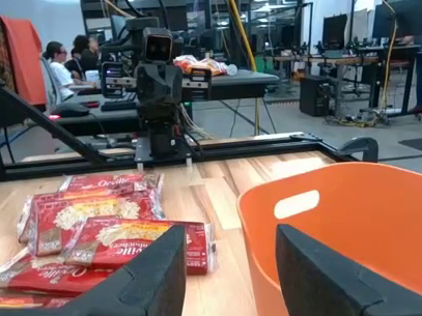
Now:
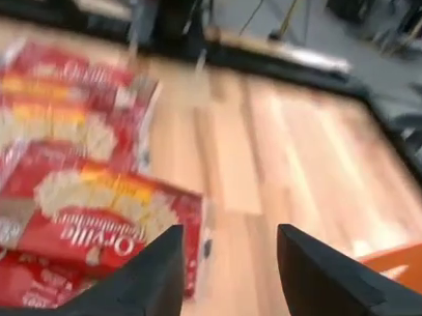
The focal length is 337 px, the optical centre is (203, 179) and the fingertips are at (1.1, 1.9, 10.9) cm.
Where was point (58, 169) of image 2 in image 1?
[107, 225]
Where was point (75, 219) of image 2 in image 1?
[122, 244]
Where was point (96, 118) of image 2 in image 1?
[124, 200]
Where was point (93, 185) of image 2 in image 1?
[130, 229]
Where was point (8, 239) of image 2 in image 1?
[87, 258]
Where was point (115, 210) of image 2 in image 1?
[147, 238]
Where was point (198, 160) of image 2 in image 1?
[198, 209]
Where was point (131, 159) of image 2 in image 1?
[151, 214]
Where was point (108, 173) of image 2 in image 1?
[138, 222]
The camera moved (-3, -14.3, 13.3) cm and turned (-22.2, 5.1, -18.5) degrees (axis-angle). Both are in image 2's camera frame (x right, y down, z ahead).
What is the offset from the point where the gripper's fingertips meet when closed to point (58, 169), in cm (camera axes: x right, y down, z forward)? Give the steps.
Match in image 1: (107, 225)
Lens distortion: small
With the camera's turn undone = (107, 225) rotated by (22.2, -5.1, 18.5) degrees = (81, 53)
Disparity in y = 53 - 169 = -116 px
Pixels from centre = 53 - 179 = -126 px
Depth = (focal length * move down - pixels from centre * move ahead) / disparity = (337 * (-14.3) - (-126) * 13.3) / (-116) = (-4819.1 - (-1675.8)) / (-116) = -3143.3 / (-116) = 27.1 cm
Right of the camera = (x - centre x) * depth / focal length = (58 - 203) * 27.1 / 337 = -11.7 cm
Down from the camera = (y - centre y) * depth / focal length = (169 - 179) * 27.1 / 337 = -0.8 cm
From the fingertips = (right, down, depth) - fingertips = (-11.7, -0.8, 27.1) - (1.1, 1.9, 10.9) = (-12.8, -2.7, 16.2) cm
Is that point where the fingertips would close? no
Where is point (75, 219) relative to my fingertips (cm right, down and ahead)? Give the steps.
Match in image 1: (122, 244)
Lens distortion: small
With the camera's turn undone = (122, 244) rotated by (22.2, -5.1, 18.5) degrees = (92, 78)
Disparity in y = 78 - 219 = -141 px
Pixels from centre = 78 - 179 = -101 px
Depth = (focal length * move down - pixels from centre * move ahead) / disparity = (337 * (-14.3) - (-101) * 13.3) / (-141) = (-4819.1 - (-1343.3)) / (-141) = -3475.8 / (-141) = 24.7 cm
Right of the camera = (x - centre x) * depth / focal length = (75 - 203) * 24.7 / 337 = -9.4 cm
Down from the camera = (y - centre y) * depth / focal length = (219 - 179) * 24.7 / 337 = 2.9 cm
From the fingertips = (right, down, depth) - fingertips = (-9.4, 2.9, 24.7) - (1.1, 1.9, 10.9) = (-10.5, 1.0, 13.8) cm
Is that point where the fingertips would close? no
